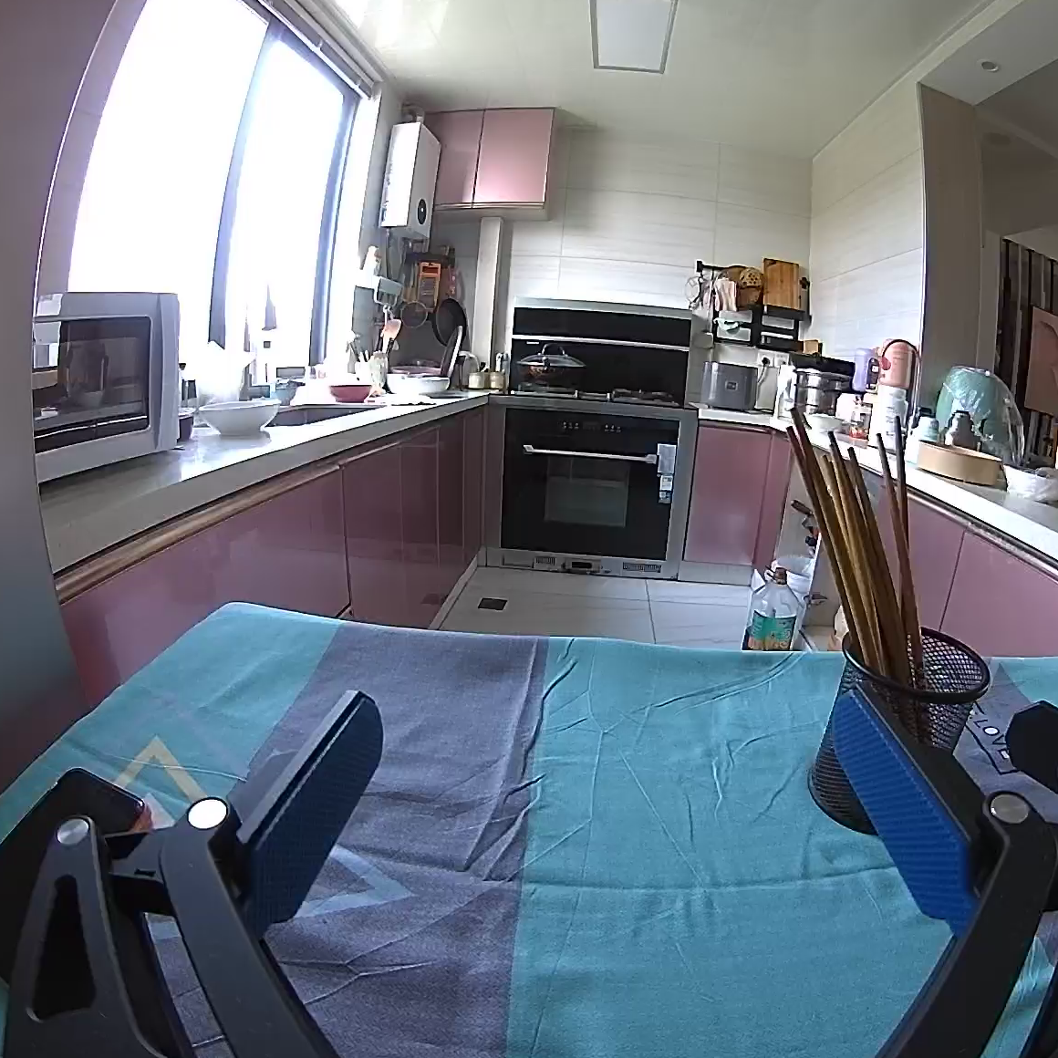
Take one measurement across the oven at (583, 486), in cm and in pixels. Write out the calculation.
Actual size ~ 85.3 cm
Opposite edges: (501, 479), (690, 496)
Apparent size = sqrt((690 - 501)**2 + (496 - 479)**2) = 190 px
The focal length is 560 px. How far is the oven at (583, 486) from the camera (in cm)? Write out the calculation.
Distance from the camera = focal length * actual size / apparent size = 560 * 85.3 / 190 = 251.4 cm
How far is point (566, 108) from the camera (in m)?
2.233
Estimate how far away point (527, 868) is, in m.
0.232
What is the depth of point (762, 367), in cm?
283.2
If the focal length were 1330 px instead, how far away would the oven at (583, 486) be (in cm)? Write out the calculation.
Distance from the camera = focal length * actual size / apparent size = 1330 * 85.3 / 190 = 597.1 cm
